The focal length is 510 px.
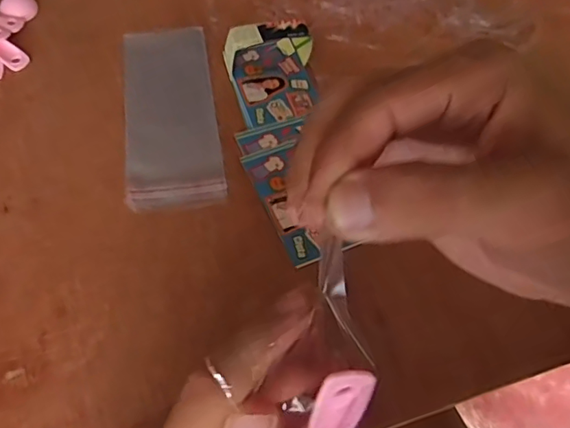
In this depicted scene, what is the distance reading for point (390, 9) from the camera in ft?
1.596

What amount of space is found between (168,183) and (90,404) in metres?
0.158

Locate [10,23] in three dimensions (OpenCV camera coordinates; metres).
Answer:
(-0.251, -0.175, 0.430)

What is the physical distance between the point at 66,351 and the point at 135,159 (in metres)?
0.149

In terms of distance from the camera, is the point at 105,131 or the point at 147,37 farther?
the point at 147,37

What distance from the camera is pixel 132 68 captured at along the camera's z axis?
0.419 meters

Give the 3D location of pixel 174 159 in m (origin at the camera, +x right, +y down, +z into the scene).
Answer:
(-0.084, -0.041, 0.373)

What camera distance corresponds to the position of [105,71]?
1.363ft

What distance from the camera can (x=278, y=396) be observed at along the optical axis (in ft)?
0.632

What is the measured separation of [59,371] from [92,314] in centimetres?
3.8

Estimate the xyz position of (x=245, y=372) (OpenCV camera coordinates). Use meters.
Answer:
(-0.013, 0.050, 0.159)

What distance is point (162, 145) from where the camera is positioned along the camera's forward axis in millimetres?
380

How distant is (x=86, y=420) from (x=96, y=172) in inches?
6.90

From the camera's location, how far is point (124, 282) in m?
0.319

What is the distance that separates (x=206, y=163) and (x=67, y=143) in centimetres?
11.1

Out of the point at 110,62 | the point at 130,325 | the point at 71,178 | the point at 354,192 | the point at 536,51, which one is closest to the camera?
the point at 354,192

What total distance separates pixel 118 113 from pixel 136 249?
0.125 m

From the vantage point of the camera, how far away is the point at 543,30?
486 millimetres

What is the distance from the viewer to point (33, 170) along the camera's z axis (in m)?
0.358

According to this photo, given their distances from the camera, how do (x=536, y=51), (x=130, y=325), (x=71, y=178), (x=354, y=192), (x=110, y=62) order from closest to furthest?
(x=354, y=192) → (x=130, y=325) → (x=71, y=178) → (x=110, y=62) → (x=536, y=51)

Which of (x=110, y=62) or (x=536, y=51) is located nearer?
(x=110, y=62)

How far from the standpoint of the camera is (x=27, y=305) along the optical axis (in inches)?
11.93

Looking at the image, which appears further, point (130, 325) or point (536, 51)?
point (536, 51)
